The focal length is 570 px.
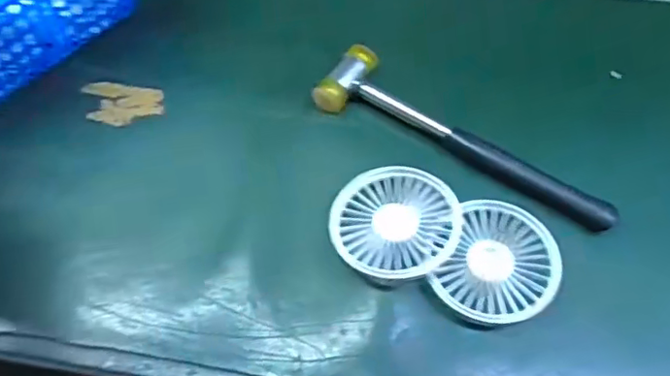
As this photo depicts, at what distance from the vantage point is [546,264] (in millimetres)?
389

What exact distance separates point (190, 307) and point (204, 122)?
0.153 metres

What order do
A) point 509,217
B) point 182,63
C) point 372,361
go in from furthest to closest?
point 182,63
point 509,217
point 372,361

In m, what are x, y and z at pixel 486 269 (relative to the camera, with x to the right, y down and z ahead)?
(0.104, 0.056, 0.389)

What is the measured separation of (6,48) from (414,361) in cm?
37.2

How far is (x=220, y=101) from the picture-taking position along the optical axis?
47.1 cm

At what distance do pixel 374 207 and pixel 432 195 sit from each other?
0.142ft

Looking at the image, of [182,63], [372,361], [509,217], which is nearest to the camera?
[372,361]

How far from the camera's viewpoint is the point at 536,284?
0.381 metres

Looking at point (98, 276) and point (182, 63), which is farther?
point (182, 63)

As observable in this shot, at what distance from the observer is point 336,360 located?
37.1 cm

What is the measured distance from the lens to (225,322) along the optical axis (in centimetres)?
38.4

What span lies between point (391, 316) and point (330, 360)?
0.051 m

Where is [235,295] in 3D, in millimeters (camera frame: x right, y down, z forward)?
(-69, 74, 394)

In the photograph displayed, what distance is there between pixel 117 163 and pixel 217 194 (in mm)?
86

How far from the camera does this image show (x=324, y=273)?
0.403m

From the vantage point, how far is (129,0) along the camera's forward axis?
0.500 metres

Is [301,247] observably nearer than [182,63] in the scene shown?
Yes

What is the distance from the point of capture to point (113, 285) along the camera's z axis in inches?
15.64

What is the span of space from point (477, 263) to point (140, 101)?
0.301 meters

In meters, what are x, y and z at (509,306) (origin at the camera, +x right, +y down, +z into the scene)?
(0.115, 0.079, 0.376)

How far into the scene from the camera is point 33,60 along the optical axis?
1.490ft

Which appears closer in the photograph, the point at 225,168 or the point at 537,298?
the point at 537,298
